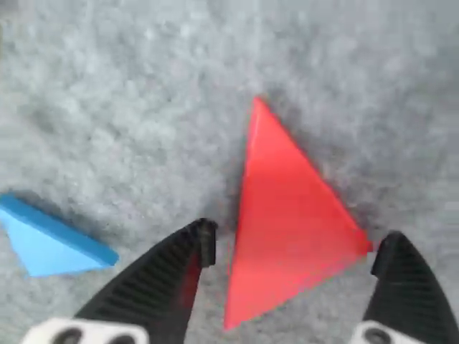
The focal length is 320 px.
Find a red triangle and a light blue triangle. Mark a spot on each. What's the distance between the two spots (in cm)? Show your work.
Red triangle: at (287, 208), depth ≈ 11.1 cm
Light blue triangle: at (50, 239), depth ≈ 12.0 cm
Difference in the image plane ≈ 8.6 cm
Depth difference = 12.0 - 11.1 = 0.9 cm
Straight-line distance = √(difference in the image plane² + depth difference²) = √(8.6² + 0.9²) = 8.6 cm
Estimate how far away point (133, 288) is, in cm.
8.7
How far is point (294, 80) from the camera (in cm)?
9.7
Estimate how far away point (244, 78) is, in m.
0.097
